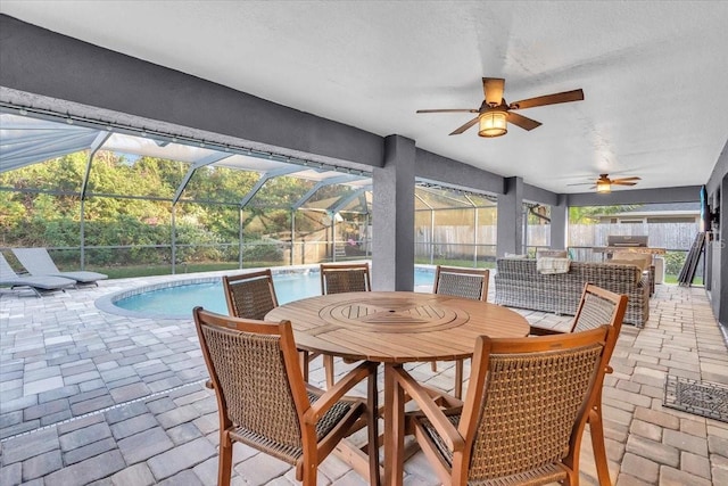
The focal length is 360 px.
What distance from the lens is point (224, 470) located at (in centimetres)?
138

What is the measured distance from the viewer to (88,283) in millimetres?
6840

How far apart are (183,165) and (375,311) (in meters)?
10.5

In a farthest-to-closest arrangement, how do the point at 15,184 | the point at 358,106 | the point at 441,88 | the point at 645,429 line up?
the point at 15,184
the point at 358,106
the point at 441,88
the point at 645,429

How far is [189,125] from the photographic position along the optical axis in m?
3.00

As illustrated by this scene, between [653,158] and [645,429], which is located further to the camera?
[653,158]

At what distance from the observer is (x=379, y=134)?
4.60 m

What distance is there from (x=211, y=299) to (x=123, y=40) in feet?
18.9

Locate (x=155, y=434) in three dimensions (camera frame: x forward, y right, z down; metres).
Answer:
(2.04, -1.18, 1.08)

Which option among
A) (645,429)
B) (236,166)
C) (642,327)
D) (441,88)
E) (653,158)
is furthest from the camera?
(236,166)

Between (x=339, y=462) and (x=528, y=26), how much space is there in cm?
266

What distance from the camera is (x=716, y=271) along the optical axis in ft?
16.9

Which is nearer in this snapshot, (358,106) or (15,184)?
(358,106)

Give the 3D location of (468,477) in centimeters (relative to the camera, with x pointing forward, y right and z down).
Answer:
(107, 31, 70)

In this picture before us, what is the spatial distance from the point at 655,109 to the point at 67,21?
491 cm

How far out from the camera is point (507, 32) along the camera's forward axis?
220 centimetres

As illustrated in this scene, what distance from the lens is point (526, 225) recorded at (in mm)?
12023

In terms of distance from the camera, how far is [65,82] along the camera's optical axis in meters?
2.39

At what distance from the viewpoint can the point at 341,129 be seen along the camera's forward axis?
166 inches

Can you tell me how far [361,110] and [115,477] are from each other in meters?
3.41

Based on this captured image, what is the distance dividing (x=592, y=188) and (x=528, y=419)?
32.8ft

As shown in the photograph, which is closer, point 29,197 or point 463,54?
point 463,54

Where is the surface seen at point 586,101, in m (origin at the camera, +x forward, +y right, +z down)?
(3.37, 2.09, -1.32)
